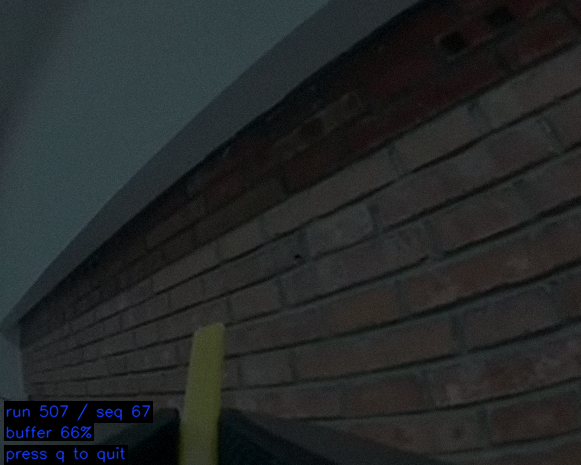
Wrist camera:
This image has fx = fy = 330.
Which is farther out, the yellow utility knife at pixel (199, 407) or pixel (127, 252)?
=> Pixel (127, 252)
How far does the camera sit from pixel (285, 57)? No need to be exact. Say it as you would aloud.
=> Forty-five centimetres
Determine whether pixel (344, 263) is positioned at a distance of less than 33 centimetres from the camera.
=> No
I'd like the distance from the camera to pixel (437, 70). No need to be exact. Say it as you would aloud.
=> Forty-three centimetres
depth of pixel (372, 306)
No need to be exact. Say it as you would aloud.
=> Forty-four centimetres
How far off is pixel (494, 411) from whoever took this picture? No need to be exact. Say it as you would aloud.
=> Thirty-four centimetres
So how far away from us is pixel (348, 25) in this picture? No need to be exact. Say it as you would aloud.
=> Forty-two centimetres
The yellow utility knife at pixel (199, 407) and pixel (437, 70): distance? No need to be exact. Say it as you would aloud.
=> Forty-nine centimetres
